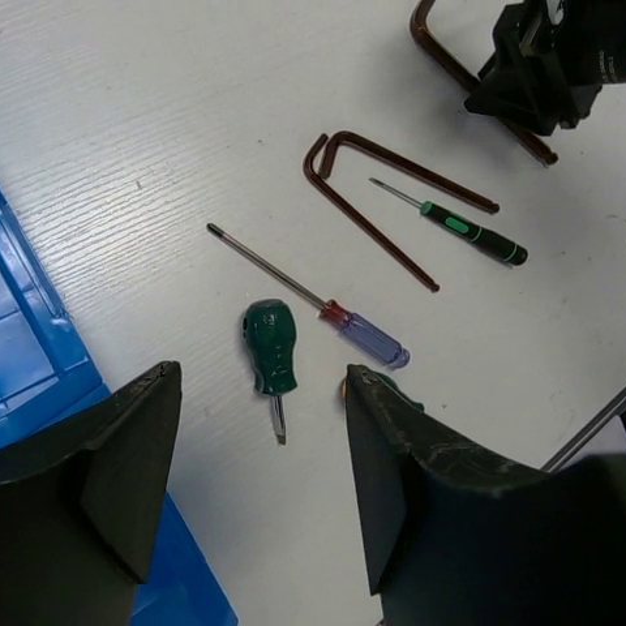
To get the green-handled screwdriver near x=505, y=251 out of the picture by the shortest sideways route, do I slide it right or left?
right

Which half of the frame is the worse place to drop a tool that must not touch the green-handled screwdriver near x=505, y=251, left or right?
right

